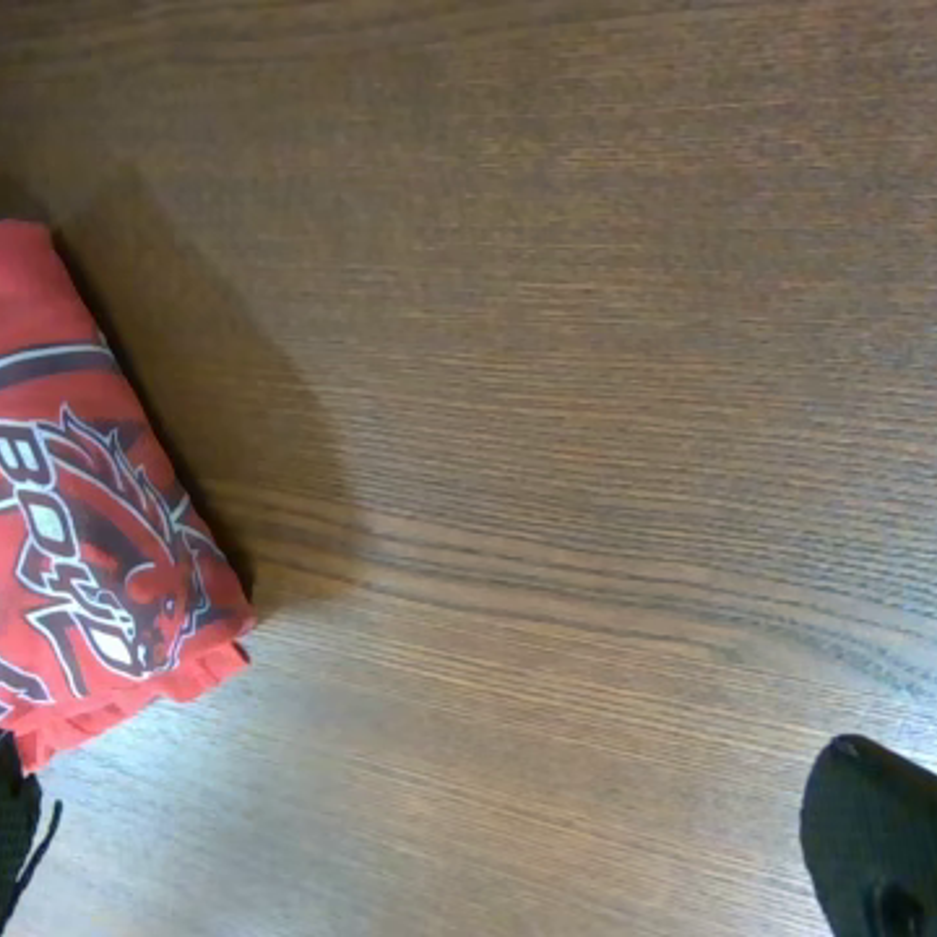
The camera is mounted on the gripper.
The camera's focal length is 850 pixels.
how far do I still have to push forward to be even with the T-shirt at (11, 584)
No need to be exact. 17 centimeters.
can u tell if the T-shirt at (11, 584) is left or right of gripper Left.
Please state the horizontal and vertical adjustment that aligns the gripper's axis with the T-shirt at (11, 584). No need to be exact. Left 14 centimeters / down 9 centimeters.
